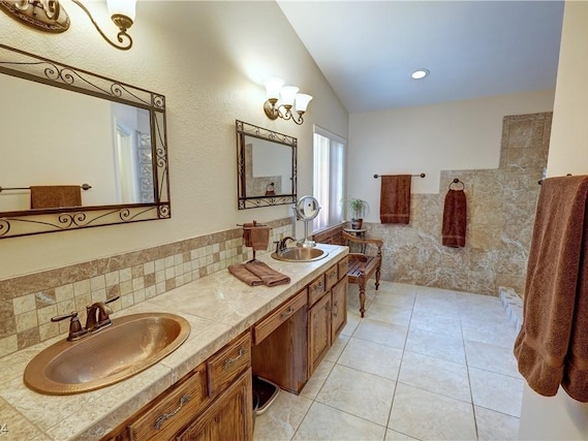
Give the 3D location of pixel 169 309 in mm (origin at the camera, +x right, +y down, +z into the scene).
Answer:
(-570, 405, 1263)

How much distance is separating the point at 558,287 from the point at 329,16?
2.47 metres

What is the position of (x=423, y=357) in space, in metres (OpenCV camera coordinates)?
(1.06, 1.14, 2.40)

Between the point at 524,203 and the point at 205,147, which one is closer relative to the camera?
the point at 205,147

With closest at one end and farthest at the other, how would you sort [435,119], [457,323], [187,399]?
[187,399], [457,323], [435,119]

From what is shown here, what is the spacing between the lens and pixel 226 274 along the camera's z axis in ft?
5.79

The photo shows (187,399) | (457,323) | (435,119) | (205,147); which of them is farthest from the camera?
(435,119)

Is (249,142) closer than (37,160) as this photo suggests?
No

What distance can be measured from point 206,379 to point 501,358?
2.52m

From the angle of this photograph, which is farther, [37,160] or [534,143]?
[534,143]

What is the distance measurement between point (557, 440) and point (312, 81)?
3.05 m

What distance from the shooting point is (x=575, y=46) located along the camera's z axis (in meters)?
1.09

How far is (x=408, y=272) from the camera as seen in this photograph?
160 inches

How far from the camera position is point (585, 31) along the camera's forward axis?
1.04 meters

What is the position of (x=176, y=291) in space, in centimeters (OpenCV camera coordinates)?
(-63, 38, 147)

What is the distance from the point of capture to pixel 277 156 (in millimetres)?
2441

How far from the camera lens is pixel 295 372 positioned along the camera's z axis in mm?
1912

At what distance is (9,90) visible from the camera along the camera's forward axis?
2.90ft

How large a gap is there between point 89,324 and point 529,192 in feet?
14.0

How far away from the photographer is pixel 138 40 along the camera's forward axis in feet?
4.22

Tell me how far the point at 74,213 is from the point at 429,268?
4.00 m

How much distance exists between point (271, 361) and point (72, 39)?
2.04 meters

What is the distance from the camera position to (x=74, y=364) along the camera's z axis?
3.13 ft
